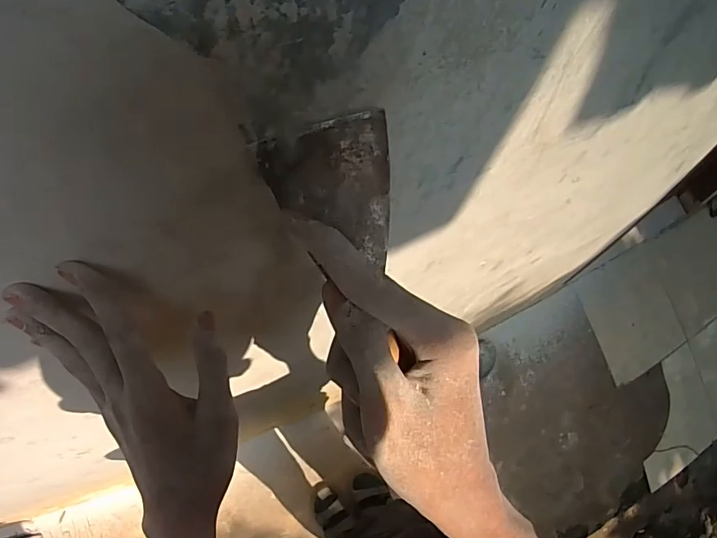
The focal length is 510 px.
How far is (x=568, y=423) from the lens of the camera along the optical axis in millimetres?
1525

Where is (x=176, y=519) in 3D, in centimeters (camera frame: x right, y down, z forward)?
(-9.6, 14.1, 24.2)

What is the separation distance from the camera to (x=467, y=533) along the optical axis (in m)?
0.21

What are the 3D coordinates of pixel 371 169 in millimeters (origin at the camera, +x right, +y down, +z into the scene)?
(6, -41, 207)

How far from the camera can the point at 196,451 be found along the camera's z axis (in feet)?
0.81

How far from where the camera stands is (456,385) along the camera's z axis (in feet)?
0.67

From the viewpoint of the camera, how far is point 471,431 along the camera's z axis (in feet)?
0.68

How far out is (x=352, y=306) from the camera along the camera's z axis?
0.21 m

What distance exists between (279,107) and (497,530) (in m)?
0.22

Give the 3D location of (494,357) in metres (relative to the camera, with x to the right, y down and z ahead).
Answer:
(0.441, 0.265, 1.543)

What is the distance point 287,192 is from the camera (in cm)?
20.0

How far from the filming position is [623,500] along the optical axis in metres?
1.40

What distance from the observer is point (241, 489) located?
4.675 feet

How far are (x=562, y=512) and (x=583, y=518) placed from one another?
7.9 cm
